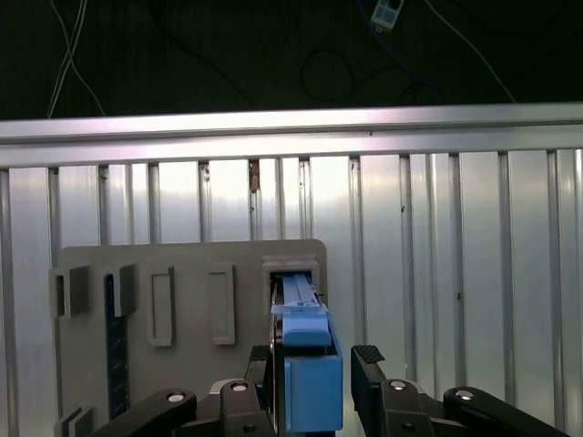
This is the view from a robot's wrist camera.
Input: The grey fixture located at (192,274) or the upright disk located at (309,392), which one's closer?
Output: The upright disk.
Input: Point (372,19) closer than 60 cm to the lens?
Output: No.
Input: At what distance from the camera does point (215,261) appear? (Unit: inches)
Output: 10.9 in.
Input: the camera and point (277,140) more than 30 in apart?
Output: No.
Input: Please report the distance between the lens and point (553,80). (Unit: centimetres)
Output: 111.7 cm.
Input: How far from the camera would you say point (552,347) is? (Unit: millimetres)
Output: 286 mm.
